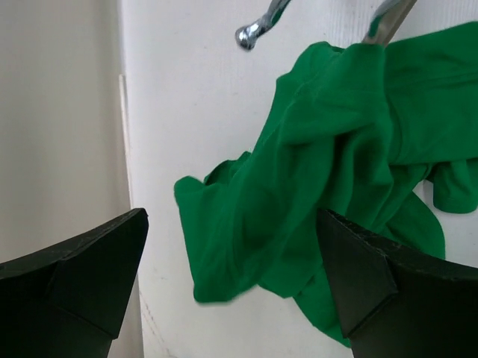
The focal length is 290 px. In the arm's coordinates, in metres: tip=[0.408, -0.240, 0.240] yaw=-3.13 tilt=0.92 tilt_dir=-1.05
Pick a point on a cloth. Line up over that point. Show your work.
Cloth: at (362, 101)
Spot straight below the gripper: (236, 212)
Gap right in the image ≈ 0.057 m
Gap up in the image ≈ 0.056 m
Image right, in the arm's axes = (cos(yaw), sin(yaw)) = (cos(-3.13), sin(-3.13)) = (-1.000, -0.012)
Image up, in the arm's axes = (-sin(yaw), cos(yaw)) = (0.012, -1.000)
Move = gap right × image right + gap up × image up = 0.057 × (-1.000, -0.012) + 0.056 × (0.012, -1.000) = (-0.056, -0.057) m
New position = tip + move = (0.408, -0.240) + (-0.056, -0.057) = (0.352, -0.297) m
Distance to move = √((-0.056)² + (-0.057)²) = 0.080 m
Lined up before moving (within 0.02 m)? 0.080 ≥ 0.02, so no
